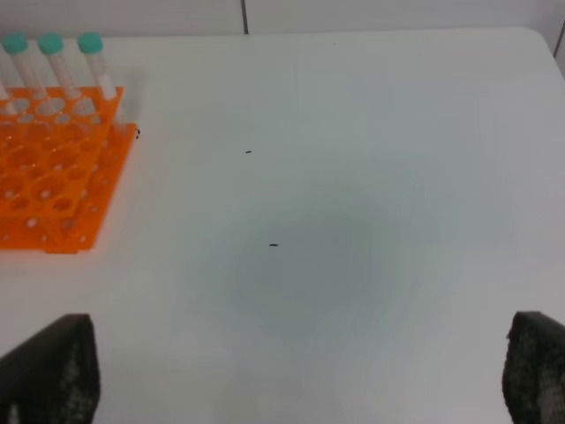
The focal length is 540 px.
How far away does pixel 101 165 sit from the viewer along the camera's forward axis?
0.53 m

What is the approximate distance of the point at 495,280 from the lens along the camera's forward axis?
17.28 inches

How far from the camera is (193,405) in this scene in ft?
1.24

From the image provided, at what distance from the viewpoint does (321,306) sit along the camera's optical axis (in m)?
0.43

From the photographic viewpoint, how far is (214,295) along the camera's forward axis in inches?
17.24

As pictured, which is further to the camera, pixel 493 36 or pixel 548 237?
pixel 493 36

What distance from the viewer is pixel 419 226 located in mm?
479

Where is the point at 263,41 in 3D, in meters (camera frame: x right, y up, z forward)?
(-0.027, 0.218, 0.690)

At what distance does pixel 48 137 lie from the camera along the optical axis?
507 mm

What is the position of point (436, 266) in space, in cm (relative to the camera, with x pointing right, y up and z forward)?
(12.7, -4.5, 44.9)

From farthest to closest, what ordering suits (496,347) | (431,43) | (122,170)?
(431,43) → (122,170) → (496,347)

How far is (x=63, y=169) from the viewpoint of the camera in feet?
1.58

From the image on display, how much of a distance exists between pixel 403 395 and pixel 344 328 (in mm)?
64

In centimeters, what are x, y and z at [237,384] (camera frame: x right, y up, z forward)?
(-3.3, -12.3, 38.7)

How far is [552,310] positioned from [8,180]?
45.9 cm

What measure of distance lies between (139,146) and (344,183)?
21.9 cm

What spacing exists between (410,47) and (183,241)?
1.273 ft

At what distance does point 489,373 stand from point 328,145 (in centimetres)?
26.9

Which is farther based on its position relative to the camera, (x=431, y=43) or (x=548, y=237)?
(x=431, y=43)

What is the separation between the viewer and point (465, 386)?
1.248 feet

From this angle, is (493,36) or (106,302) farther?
(493,36)

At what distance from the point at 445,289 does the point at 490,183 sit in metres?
0.14

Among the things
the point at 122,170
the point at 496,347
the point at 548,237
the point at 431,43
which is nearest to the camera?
the point at 496,347
